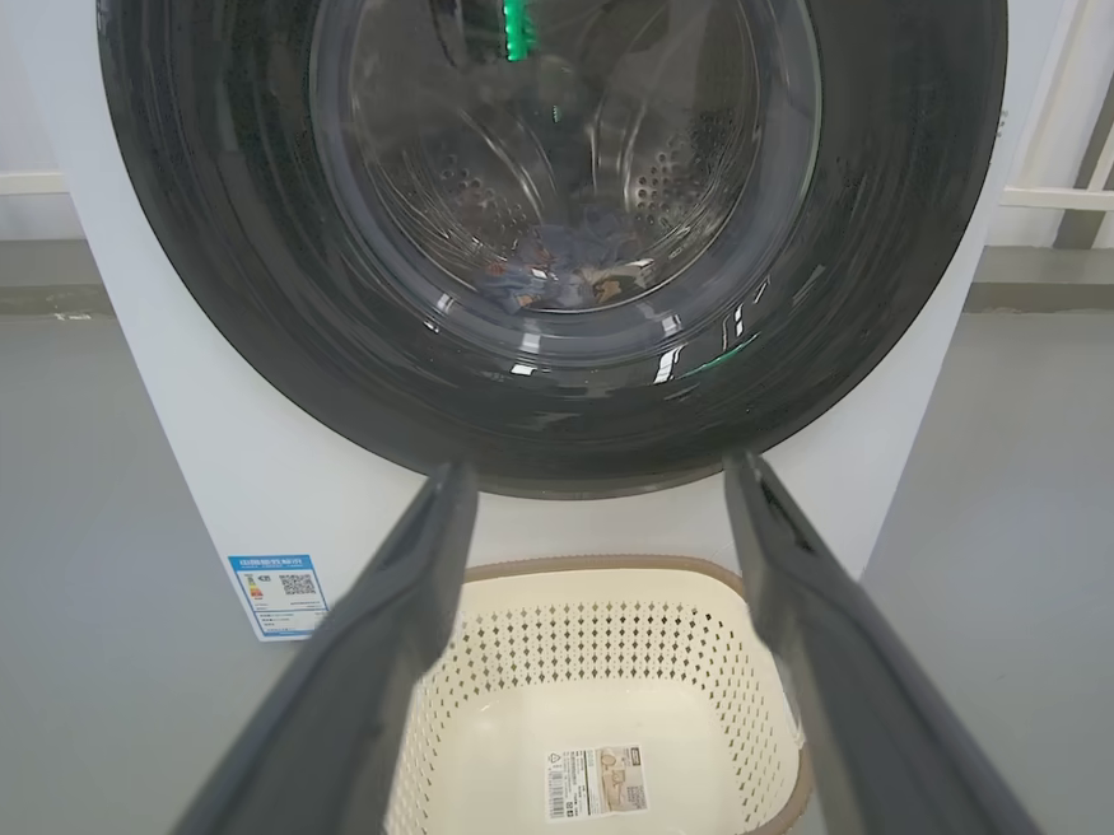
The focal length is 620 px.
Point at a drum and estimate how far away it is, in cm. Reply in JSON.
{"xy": [685, 173], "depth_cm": 41.0}
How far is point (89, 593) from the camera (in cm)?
60.6
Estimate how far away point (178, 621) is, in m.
0.587
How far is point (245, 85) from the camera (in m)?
0.317
